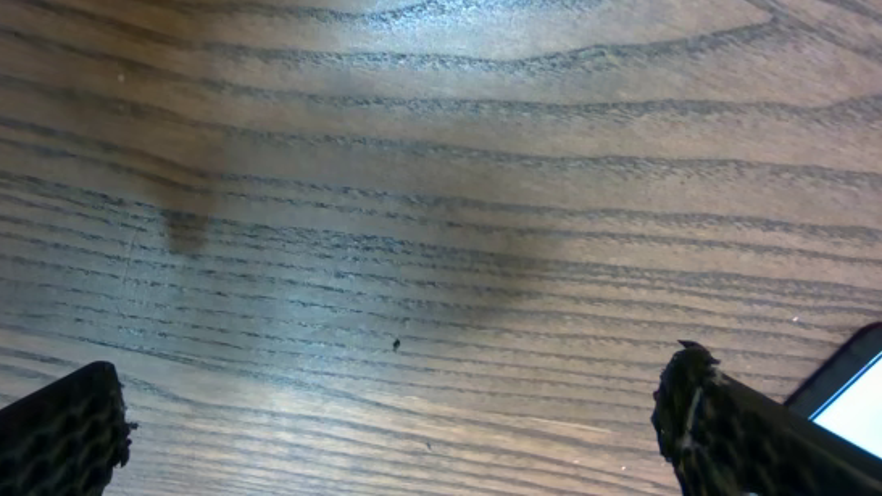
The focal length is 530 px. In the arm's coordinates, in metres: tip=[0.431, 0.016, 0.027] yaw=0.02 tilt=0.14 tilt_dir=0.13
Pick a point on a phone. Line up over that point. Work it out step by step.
Phone: at (844, 398)
Where the gripper would land: (353, 287)
Gap right in the image ≈ 0.152 m
Gap up in the image ≈ -0.050 m
Image right, in the arm's axes = (cos(yaw), sin(yaw)) = (cos(0.02), sin(0.02)) = (1.000, 0.020)
Image up, in the arm's axes = (-sin(yaw), cos(yaw)) = (-0.020, 1.000)
Move = gap right * image right + gap up * image up = 0.152 * (1.000, 0.020) + (-0.050) * (-0.020, 1.000) = (0.153, -0.047) m
New position = tip + move = (0.431, 0.016) + (0.153, -0.047) = (0.584, -0.031) m
Distance to move = sqrt(0.153^2 + (-0.047)^2) = 0.160 m
Lined up already (within 0.02 m)? 0.160 >= 0.02, so no
